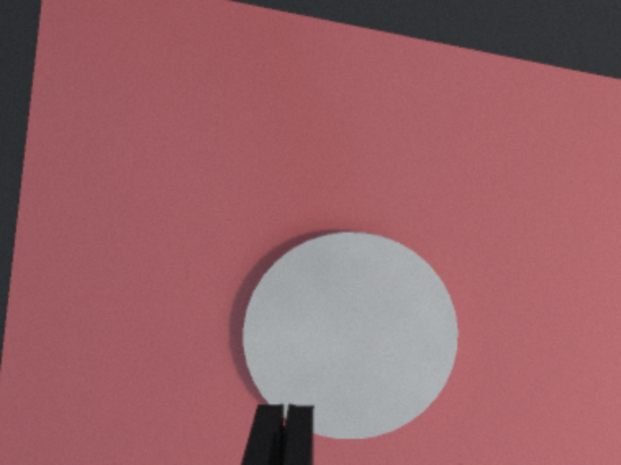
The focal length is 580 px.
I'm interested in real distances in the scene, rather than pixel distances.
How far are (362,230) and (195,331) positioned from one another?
7.9 centimetres

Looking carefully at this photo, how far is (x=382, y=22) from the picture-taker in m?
0.219

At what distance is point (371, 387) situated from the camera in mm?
234

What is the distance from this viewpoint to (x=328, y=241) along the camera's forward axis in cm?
22.7

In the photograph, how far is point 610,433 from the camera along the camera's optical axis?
0.781 ft

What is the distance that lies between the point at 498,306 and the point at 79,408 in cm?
17.7

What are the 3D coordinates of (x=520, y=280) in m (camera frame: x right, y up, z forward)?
(0.084, -0.019, 0.231)

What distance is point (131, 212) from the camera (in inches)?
9.13

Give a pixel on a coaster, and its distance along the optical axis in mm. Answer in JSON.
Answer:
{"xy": [351, 333], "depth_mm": 231}

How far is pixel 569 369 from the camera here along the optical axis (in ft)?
0.770

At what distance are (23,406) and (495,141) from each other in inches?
8.62

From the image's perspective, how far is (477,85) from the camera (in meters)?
0.221

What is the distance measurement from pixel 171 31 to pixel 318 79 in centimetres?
5.8

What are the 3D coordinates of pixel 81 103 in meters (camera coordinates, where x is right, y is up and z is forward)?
(-0.087, 0.049, 0.227)

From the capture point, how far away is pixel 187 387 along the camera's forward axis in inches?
9.49
